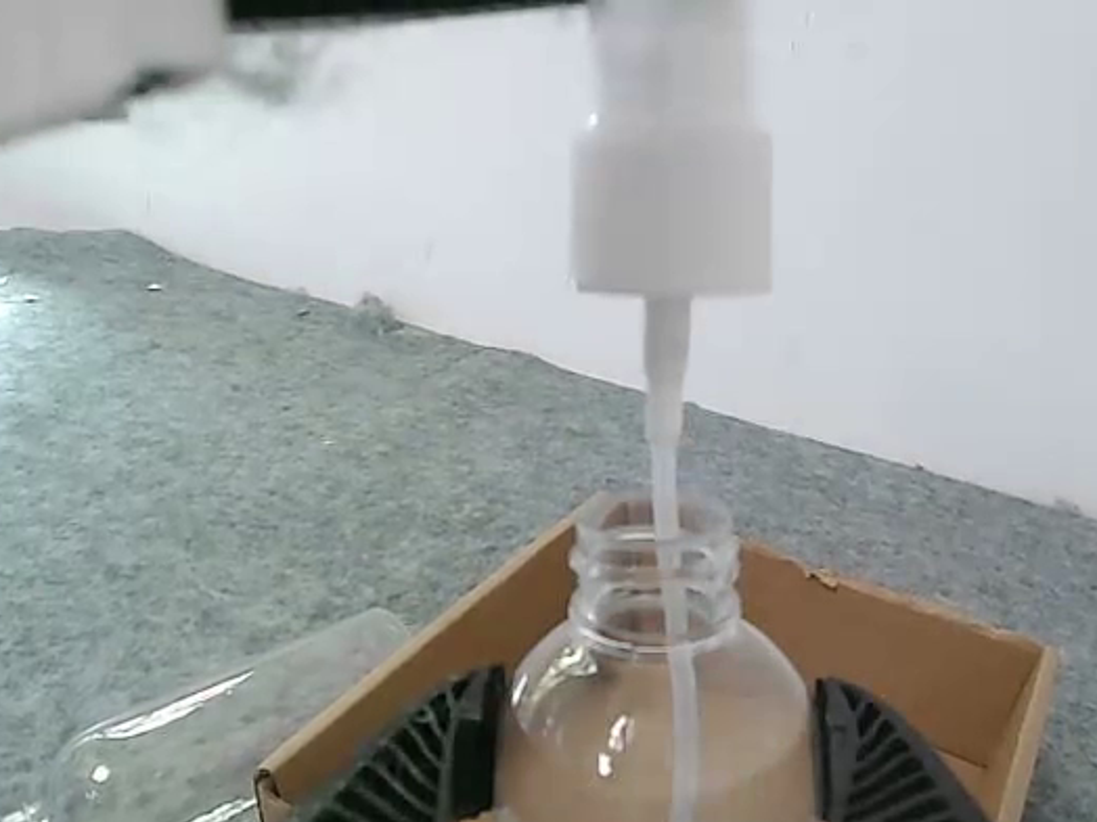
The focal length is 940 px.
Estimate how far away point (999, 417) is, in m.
0.459
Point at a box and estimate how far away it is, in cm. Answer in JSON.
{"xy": [970, 685], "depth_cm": 29.5}
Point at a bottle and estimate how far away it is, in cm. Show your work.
Position in the image: (585, 751)
Opposite edges: (501, 748), (811, 748)
Size in the image = 811 - 501 = 310 px
True size ≈ 3.9 cm
Distance from the camera = focal length * true size / size in the image = 940 * 3.9 / 310 = 11.8 cm
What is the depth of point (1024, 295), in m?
0.430
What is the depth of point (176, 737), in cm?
28.9
